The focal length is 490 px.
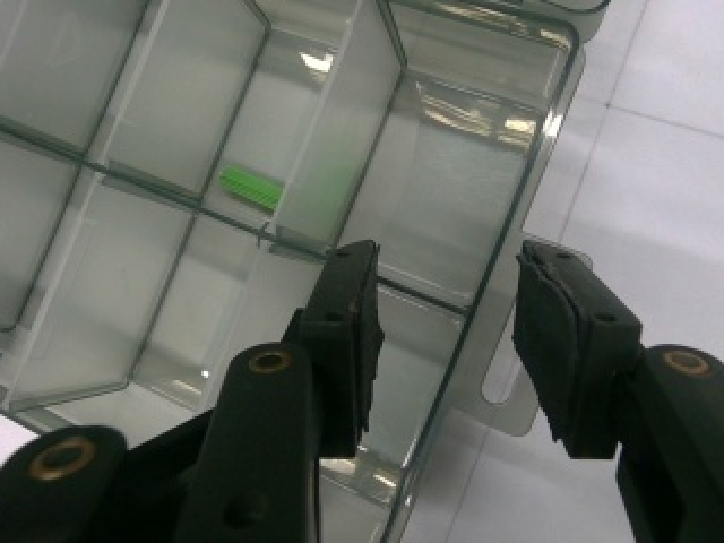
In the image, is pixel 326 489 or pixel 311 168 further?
pixel 326 489

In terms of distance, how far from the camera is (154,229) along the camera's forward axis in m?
0.151

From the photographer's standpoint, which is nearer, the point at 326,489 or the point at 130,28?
the point at 326,489

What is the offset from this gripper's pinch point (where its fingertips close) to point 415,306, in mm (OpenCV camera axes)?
(-4, 4, 32)

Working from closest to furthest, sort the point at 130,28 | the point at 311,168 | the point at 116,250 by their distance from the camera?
1. the point at 311,168
2. the point at 116,250
3. the point at 130,28

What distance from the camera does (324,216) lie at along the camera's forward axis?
136 mm

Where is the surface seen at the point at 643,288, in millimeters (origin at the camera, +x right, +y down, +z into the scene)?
(77, 5, 127)

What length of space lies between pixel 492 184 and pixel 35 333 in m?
0.124

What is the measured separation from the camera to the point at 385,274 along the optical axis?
0.146m

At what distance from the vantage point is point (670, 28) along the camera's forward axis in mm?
130

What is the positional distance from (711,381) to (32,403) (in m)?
0.150

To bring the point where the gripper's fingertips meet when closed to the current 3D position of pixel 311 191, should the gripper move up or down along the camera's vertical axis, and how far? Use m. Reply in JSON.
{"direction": "up", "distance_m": 0.026}

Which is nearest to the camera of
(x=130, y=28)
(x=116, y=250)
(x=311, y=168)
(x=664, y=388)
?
(x=664, y=388)

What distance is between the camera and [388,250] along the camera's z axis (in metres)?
0.146

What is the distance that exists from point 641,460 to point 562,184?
9.1 cm

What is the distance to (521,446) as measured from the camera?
0.133 meters

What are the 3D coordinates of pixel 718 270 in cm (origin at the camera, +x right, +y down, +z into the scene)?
(9.5, 0.0, 12.2)

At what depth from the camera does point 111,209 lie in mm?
133

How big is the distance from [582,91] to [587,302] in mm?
90

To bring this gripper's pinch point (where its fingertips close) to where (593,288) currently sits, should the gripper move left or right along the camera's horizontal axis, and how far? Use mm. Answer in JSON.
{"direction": "right", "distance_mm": 18}

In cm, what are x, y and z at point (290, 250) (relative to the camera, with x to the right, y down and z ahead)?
(-1.7, -0.5, 12.1)

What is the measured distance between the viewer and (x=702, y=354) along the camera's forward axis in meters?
0.065

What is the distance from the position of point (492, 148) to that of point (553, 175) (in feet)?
0.063

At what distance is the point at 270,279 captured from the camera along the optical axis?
0.506ft

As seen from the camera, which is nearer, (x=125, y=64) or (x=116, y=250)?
(x=116, y=250)

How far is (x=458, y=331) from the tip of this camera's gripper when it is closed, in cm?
3.1

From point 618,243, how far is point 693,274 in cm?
2.1
